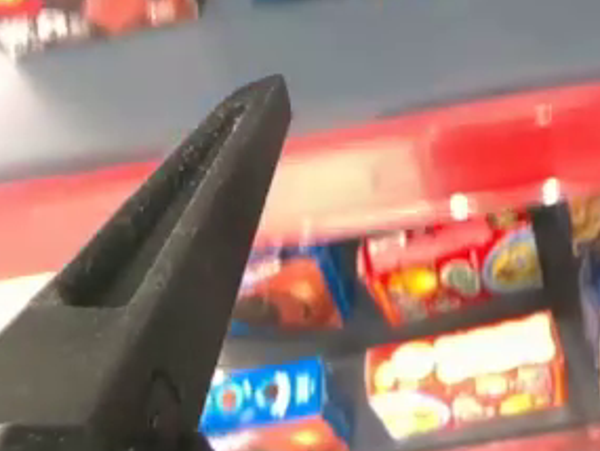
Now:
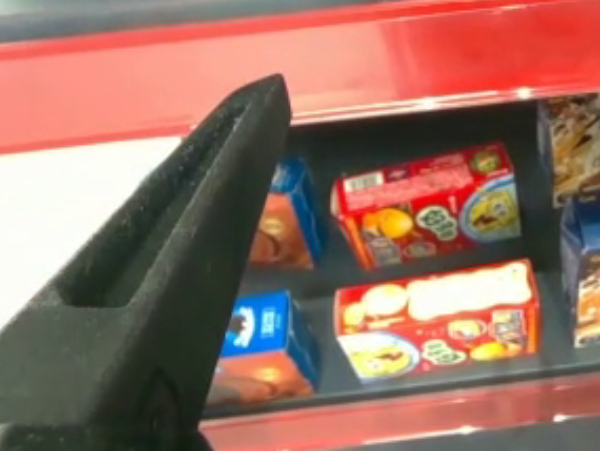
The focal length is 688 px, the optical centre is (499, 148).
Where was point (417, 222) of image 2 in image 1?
[441, 278]
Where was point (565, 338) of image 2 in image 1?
[591, 389]
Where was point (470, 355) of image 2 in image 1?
[499, 410]
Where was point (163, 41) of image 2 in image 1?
hidden
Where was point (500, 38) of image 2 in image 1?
[504, 147]
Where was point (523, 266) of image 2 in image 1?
[545, 318]
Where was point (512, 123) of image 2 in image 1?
hidden
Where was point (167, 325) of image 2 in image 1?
on the gripper
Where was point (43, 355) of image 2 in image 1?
on the gripper
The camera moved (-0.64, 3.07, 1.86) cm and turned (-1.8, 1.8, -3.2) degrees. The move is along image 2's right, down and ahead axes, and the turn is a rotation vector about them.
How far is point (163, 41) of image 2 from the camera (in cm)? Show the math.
In image 1: hidden, so can't triangulate
Depth ≈ 24.4 cm
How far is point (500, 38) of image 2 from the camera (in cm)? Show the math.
In image 1: (504, 147)
Lens distortion: small
Corrected for the turn = (504, 147) rotated by (1.8, -1.8, 3.2) degrees = (483, 125)
Disparity in y = 125 − 38 = 87 px
Pixels from centre = 125 − 148 = -23 px
Depth = (focal length × move down − pixels from centre × move ahead) ÷ disparity = (688 × 3.07 − (-23) × 1.86) ÷ 87 = (2112.16 − (-42.78)) ÷ 87 = 2154.94 ÷ 87 = 24.8 cm
